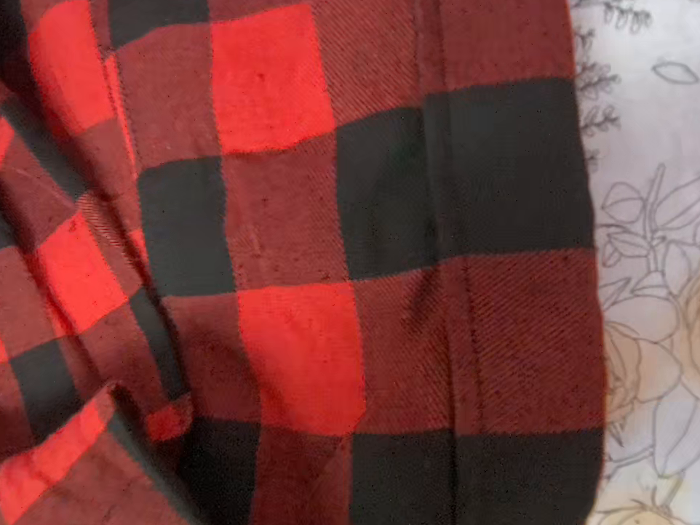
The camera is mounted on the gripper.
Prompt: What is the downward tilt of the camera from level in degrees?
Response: 69°

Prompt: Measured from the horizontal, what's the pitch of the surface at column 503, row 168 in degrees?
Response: 22°

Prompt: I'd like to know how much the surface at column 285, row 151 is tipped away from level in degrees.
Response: 1°

